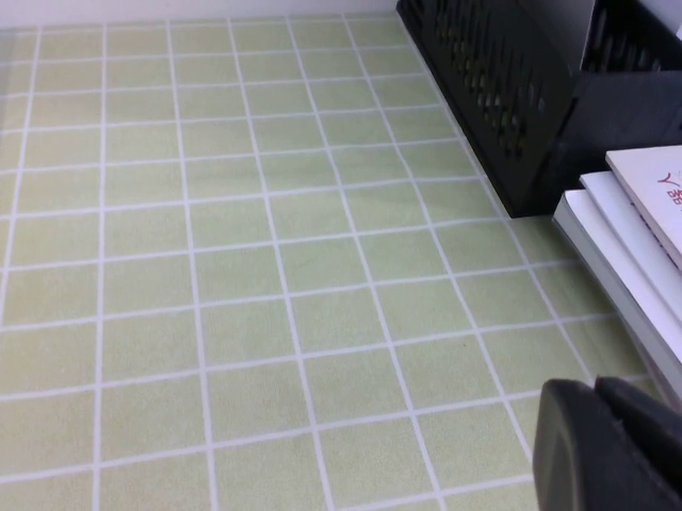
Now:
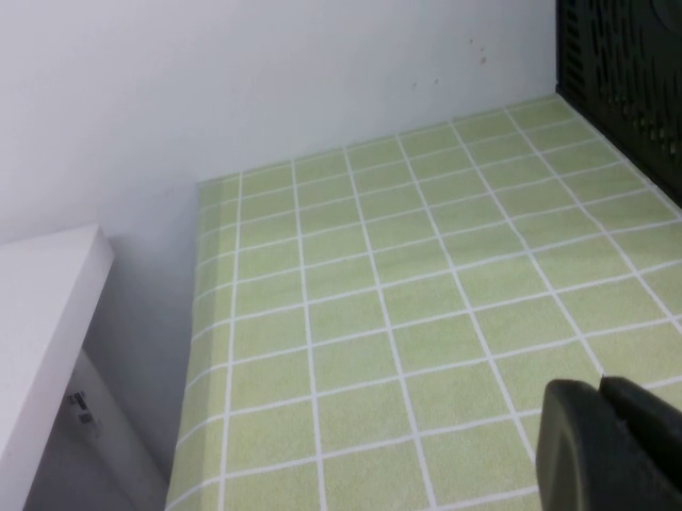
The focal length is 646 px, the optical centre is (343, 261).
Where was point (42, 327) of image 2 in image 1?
out of view
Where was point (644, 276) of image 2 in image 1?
[436, 230]
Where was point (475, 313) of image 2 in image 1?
[280, 246]
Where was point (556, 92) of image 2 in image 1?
[396, 9]
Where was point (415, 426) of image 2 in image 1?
[203, 360]
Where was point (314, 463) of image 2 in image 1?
[93, 391]
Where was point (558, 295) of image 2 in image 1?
[359, 238]
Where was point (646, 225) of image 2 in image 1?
[448, 177]
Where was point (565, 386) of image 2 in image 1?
on the gripper
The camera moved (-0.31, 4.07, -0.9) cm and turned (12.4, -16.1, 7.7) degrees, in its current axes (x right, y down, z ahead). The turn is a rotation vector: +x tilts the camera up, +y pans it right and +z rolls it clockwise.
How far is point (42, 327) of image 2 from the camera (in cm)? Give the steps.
Match in image 1: out of view, so can't triangulate
Depth ≈ 47.4 cm
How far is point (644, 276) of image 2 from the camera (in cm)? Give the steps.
Match in image 1: (436, 230)
Lens distortion: small
Corrected for the turn = (436, 230) rotated by (-12.4, 16.1, -7.7) degrees = (641, 348)
Parallax in y = 348 − 276 = 72 px
Pixels from centre = 348 − 261 = 87 px
Depth = (focal length × move down − pixels from centre × move ahead) ÷ parallax = (646 × 4.07 − 87 × (-0.9)) ÷ 72 = (2629.22 − (-78.3)) ÷ 72 = 2707.52 ÷ 72 = 37.6 cm
